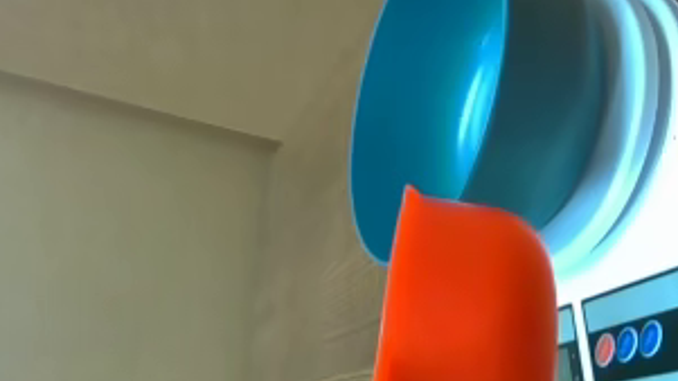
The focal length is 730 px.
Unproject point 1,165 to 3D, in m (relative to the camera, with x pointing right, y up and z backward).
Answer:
(-0.441, 0.030, -0.992)

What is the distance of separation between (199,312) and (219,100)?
0.298m

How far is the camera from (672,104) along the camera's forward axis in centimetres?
29.3

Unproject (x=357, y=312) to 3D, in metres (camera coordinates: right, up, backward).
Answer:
(0.017, -0.110, -0.655)

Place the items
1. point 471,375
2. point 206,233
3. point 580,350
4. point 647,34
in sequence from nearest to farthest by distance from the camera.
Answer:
point 471,375, point 647,34, point 580,350, point 206,233

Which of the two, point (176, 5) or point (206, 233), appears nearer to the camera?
point (176, 5)

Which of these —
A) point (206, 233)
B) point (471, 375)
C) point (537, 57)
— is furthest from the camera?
point (206, 233)

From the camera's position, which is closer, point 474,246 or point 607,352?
point 474,246

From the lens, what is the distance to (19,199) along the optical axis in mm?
989

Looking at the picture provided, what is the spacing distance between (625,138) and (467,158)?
0.404 ft

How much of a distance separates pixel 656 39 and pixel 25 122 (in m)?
0.903

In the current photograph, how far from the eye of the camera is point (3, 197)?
3.223 feet

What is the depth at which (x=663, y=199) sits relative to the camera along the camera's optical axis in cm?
28.7

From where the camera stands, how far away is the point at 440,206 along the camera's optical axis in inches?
5.13

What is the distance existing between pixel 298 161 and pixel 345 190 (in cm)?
22.2

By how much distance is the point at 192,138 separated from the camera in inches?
43.30

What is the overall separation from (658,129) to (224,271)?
84.3 cm

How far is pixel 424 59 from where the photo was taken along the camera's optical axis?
1.350 feet

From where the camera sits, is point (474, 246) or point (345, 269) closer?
point (474, 246)

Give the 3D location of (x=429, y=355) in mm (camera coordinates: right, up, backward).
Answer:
(14, -25, -110)

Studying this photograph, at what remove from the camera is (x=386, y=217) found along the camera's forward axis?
39.5 centimetres

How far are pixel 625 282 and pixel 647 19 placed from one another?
0.366 feet

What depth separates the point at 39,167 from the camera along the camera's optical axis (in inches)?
39.77
